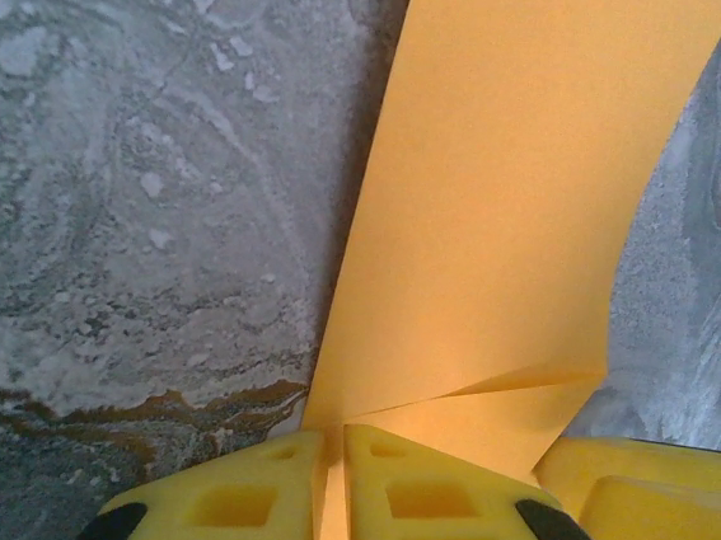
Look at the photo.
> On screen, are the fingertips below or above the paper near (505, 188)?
below
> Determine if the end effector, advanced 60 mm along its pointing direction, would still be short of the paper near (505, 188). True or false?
false
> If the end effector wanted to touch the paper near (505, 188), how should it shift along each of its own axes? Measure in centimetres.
right 3.4 cm / up 4.3 cm / forward 2.5 cm
